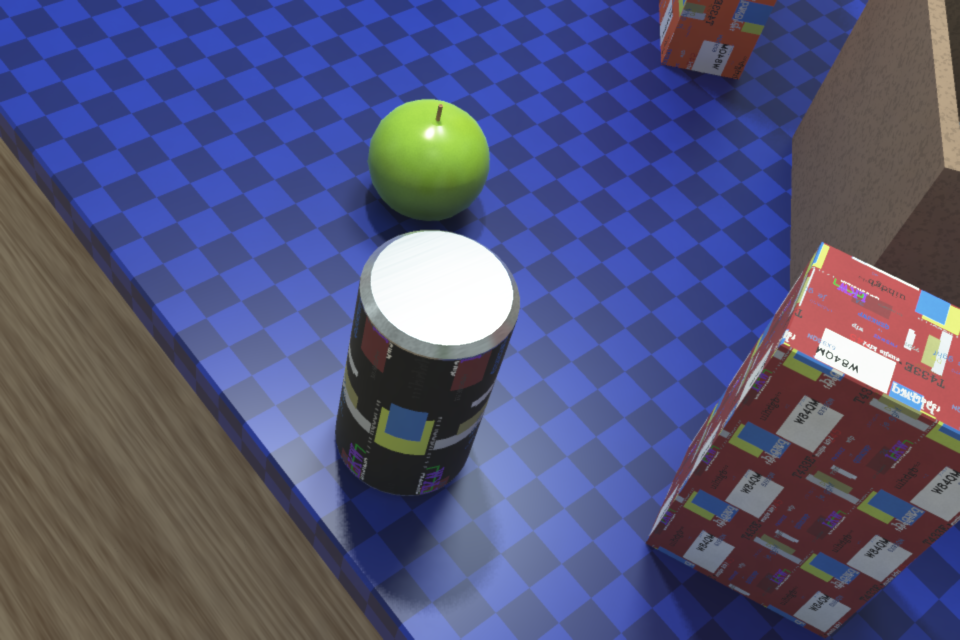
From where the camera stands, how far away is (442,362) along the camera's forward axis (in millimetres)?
453

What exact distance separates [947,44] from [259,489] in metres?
0.913

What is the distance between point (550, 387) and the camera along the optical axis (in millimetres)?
598

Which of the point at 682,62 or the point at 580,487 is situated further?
the point at 682,62

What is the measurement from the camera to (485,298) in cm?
46.8

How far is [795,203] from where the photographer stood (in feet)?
2.315

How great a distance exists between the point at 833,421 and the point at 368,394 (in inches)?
7.40

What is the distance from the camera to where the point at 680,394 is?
61.1 cm

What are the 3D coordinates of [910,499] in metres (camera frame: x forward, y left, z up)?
(0.449, -0.167, -0.070)

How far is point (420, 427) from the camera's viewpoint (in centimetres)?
49.2

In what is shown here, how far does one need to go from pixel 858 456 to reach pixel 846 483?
0.019 meters

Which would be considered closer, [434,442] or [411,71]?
[434,442]

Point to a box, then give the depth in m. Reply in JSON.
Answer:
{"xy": [826, 448], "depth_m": 0.450}

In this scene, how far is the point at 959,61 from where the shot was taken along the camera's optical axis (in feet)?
2.217

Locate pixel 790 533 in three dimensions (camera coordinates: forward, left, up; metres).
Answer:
(0.498, -0.134, -0.092)

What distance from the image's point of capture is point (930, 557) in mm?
580

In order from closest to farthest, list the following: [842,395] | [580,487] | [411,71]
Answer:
1. [842,395]
2. [580,487]
3. [411,71]

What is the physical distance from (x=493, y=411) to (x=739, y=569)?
0.141 m
